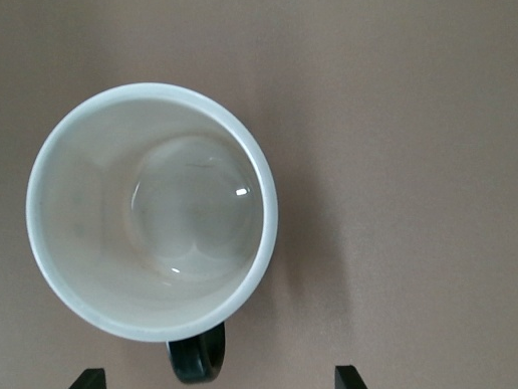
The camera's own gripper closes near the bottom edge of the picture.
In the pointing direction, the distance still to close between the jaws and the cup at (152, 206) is 7.2 cm.
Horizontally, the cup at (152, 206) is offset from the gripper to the left.
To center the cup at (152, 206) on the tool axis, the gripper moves 4.4 cm left and 6.6 cm up.
